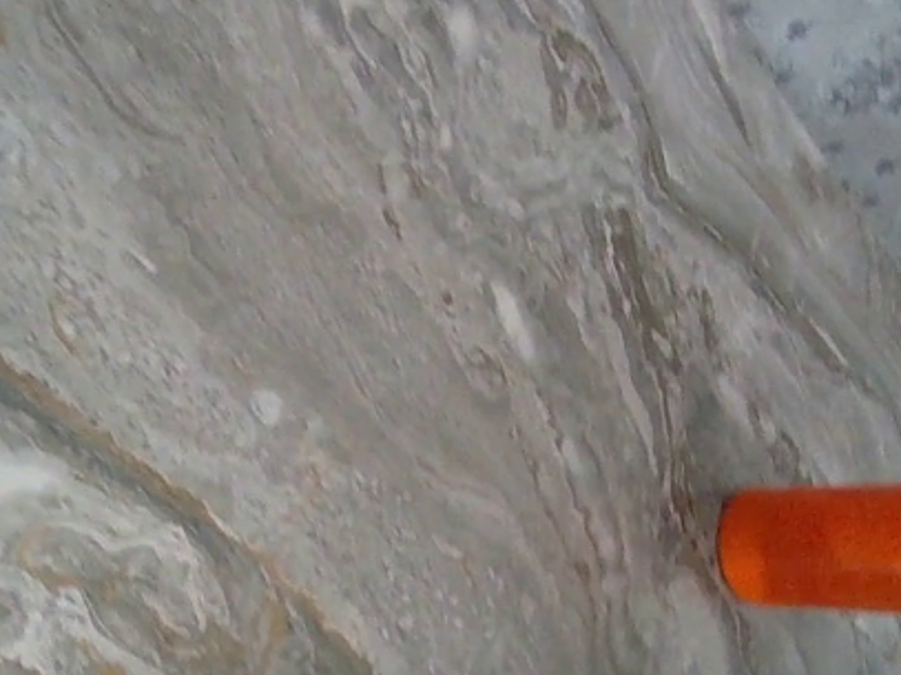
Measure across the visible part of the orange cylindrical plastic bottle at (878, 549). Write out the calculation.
True size ≈ 4.9 cm
Edges: (878, 485), (878, 609)
Size in the image = 609 - 485 = 124 px
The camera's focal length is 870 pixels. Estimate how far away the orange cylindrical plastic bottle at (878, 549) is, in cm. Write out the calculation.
Depth = focal length * true size / size in the image = 870 * 4.9 / 124 = 34.4 cm
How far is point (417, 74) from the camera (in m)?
0.31
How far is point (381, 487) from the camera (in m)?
0.28
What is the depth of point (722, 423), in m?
0.40
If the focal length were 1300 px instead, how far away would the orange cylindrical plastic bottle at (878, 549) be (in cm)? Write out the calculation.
Depth = focal length * true size / size in the image = 1300 * 4.9 / 124 = 51.4 cm
